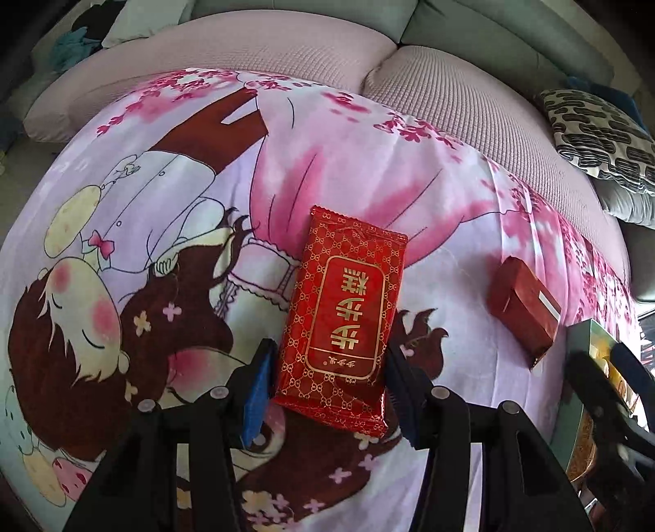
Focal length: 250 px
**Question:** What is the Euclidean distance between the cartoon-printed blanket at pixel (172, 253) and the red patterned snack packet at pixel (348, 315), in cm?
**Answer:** Around 10.1 cm, point to point.

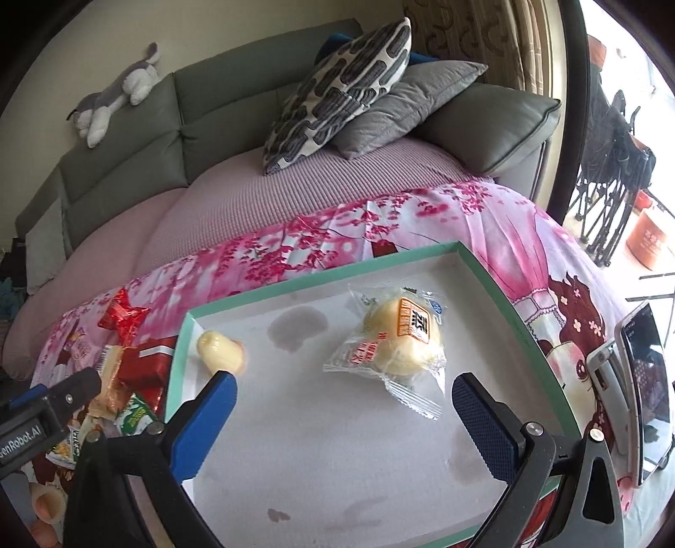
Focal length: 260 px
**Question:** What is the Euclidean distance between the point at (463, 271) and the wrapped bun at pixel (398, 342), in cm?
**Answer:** Around 13.0 cm, point to point.

